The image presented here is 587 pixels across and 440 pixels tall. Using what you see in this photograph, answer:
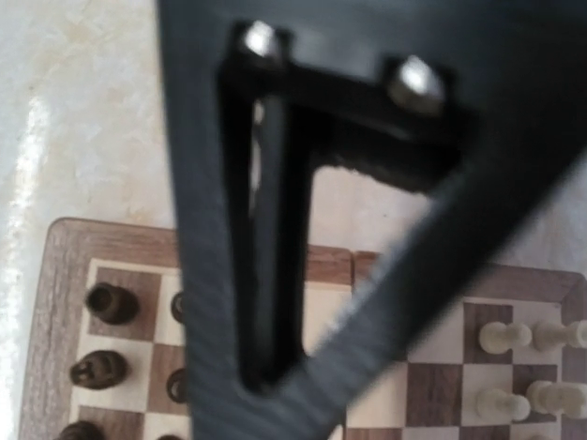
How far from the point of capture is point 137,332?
20.1 centimetres

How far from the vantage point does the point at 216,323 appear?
6.9 cm

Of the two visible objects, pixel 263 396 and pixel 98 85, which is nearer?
pixel 263 396

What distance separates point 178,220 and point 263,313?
0.042m

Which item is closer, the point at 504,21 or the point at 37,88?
the point at 504,21

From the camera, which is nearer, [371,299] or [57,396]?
[371,299]

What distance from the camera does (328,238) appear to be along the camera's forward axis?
25.5 cm

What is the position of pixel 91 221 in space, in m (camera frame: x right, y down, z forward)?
(-0.093, 0.001, 0.210)

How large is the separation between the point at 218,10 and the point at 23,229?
8.39 inches

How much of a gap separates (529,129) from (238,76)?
39 mm

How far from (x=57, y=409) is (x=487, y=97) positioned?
20.8 centimetres

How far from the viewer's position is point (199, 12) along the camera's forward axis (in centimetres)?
6.2

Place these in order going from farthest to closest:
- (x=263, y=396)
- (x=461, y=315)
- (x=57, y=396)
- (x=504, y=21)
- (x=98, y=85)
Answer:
(x=98, y=85) > (x=461, y=315) > (x=57, y=396) > (x=263, y=396) > (x=504, y=21)

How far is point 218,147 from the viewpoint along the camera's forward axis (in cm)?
6.5

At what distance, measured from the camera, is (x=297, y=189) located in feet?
0.360

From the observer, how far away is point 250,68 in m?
0.064

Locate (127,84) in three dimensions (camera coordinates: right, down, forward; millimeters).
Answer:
(-94, -77, 257)

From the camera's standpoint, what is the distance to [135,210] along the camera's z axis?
0.240m

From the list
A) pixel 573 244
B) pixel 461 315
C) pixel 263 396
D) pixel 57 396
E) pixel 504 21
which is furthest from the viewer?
pixel 573 244

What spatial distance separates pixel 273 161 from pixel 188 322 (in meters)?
0.049

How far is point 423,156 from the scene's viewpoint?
0.326ft

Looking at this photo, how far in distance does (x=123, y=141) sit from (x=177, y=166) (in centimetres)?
20.0

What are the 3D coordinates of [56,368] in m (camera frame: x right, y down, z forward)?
(-0.104, 0.065, 0.191)
